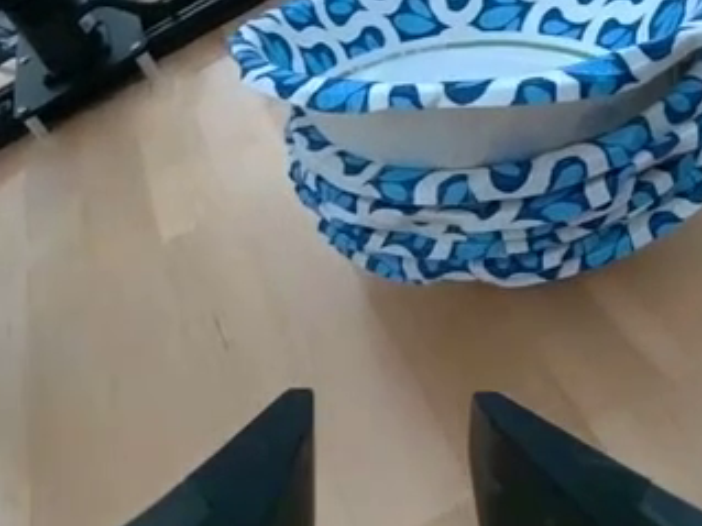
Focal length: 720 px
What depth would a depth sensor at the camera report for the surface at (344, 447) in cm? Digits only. 28
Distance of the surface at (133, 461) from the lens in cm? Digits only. 32
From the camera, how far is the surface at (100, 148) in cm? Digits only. 55
